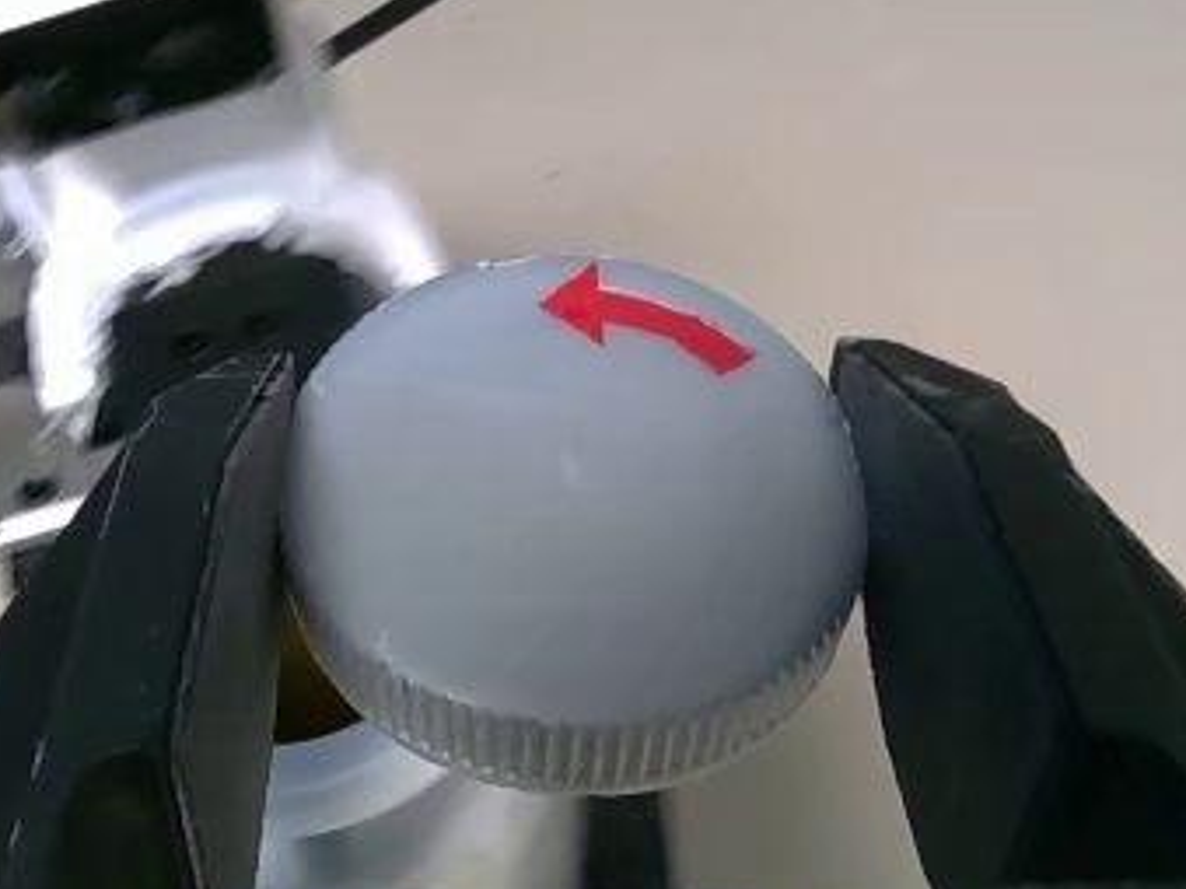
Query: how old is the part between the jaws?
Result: Can't tell its age from a photo.
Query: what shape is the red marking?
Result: It's a curved arrow.
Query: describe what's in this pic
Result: Two dark gripper fingers are on either side of a round grey cap with a ridged edge and a red arrow on top, with blurry metallic and black hardware on the left and a plain beige surface behind.
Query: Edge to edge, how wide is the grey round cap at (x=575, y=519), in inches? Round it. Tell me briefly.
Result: roughly 2 inches
